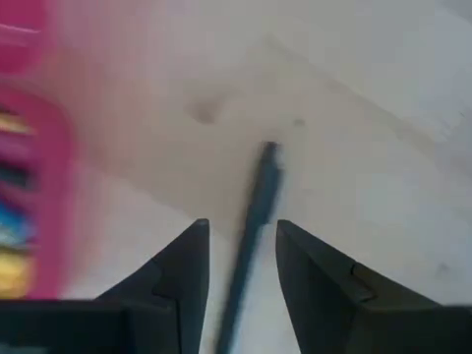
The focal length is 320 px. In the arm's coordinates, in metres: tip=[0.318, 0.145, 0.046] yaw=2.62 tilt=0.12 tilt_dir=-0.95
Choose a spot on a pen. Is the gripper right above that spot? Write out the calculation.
Pen: pixel (256, 201)
Going straight down, the gripper lands at: (246, 180)
Error right in the picture ≈ 0.006 m
Error up in the picture ≈ -0.010 m
Picture right, in the arm's axes = (cos(yaw), sin(yaw)) = (cos(2.62), sin(2.62)) = (-0.867, 0.498)
Picture up, in the arm's axes = (-sin(yaw), cos(yaw)) = (-0.498, -0.867)
Move = error right × picture right + error up × picture up = 0.006 × (-0.867, 0.498) + (-0.010) × (-0.498, -0.867) = (0.000, 0.012) m
New position = tip + move = (0.318, 0.145) + (0.000, 0.012) = (0.318, 0.157) m
Length of the move = √(0.000² + 0.012²) = 0.012 m
Lined up (within 0.02 m)? 0.012 < 0.02, so yes
